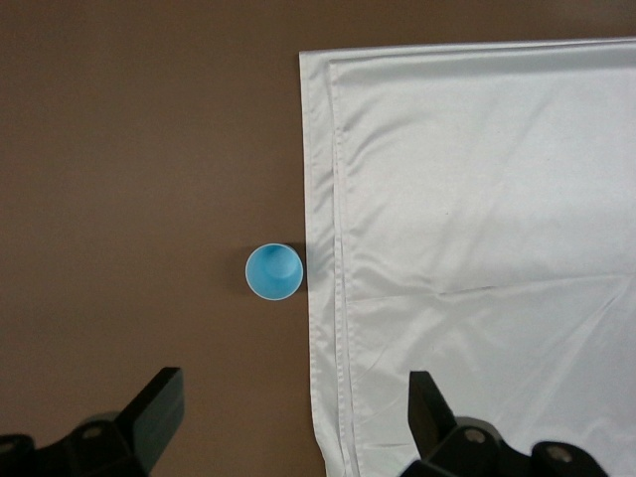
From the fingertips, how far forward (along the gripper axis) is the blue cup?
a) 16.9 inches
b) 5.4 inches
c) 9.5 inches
a)

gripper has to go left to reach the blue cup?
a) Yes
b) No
a)

